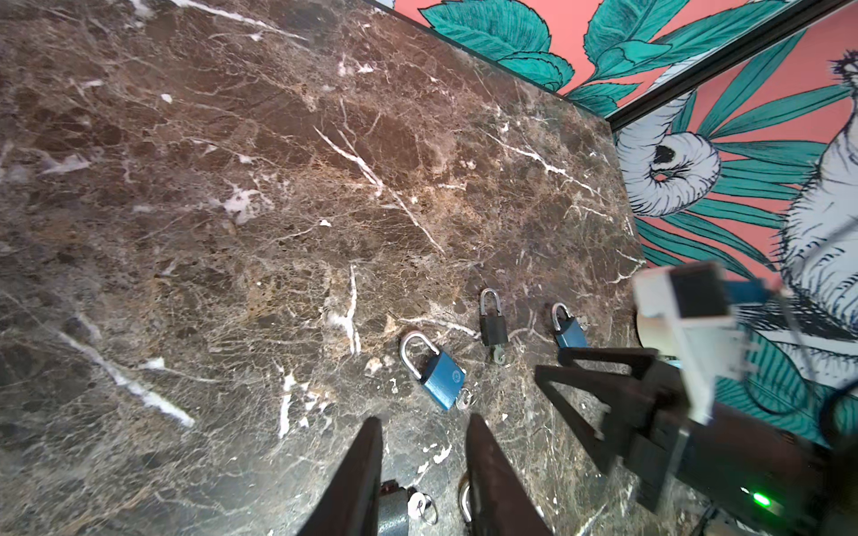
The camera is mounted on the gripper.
Is the dark padlock at (x=392, y=510) left or right of the gripper, and by how much, in centimetres?
Left 1.9 centimeters
the depth at the dark padlock at (x=392, y=510)?
[A] 22.8 centimeters
[B] 11.6 centimeters
A
